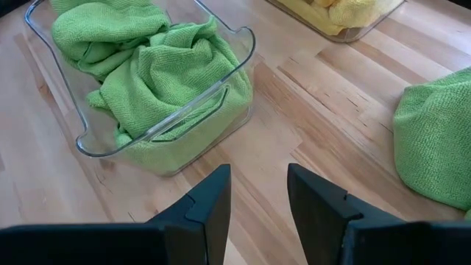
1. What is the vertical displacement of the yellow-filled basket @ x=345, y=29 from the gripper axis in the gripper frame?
7.3 centimeters up
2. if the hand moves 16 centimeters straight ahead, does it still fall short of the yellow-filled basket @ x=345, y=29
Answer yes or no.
yes
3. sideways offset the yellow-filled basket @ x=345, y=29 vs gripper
12.7 centimeters to the right
